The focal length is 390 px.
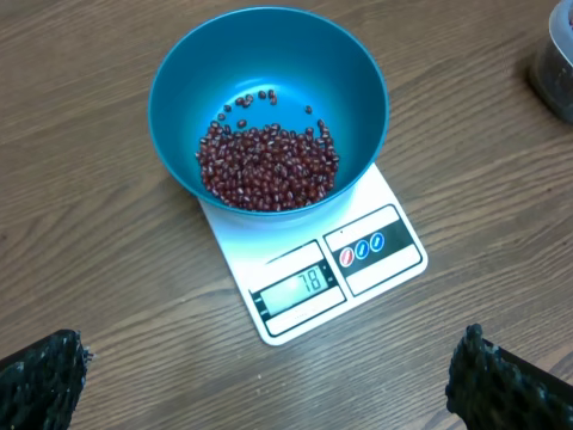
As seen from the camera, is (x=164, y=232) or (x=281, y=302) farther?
(x=164, y=232)

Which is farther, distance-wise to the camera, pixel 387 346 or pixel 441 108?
pixel 441 108

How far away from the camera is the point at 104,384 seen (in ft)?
0.991

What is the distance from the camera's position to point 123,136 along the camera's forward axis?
375mm

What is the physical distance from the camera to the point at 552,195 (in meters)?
0.365

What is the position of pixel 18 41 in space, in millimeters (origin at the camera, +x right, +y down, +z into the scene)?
(-294, -191, 411)

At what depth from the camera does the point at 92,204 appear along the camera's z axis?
1.150 ft

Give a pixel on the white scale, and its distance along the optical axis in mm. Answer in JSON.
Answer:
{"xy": [326, 274], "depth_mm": 317}

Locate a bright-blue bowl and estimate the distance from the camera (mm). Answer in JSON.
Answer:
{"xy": [269, 110], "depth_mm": 341}

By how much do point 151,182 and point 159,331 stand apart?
0.136 m

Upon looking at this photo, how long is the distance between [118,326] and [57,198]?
0.135 meters

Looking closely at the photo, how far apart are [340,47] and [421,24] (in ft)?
0.608

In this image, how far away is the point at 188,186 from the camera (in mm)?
246

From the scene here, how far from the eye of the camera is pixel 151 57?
0.407 metres

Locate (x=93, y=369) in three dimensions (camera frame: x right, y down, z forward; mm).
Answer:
(-156, 125, 305)

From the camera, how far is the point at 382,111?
0.276 meters

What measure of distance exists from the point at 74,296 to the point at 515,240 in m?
0.388

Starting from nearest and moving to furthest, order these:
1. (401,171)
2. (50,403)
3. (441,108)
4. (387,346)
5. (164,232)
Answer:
(50,403) → (387,346) → (164,232) → (401,171) → (441,108)

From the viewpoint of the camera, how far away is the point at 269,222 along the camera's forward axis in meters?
0.308
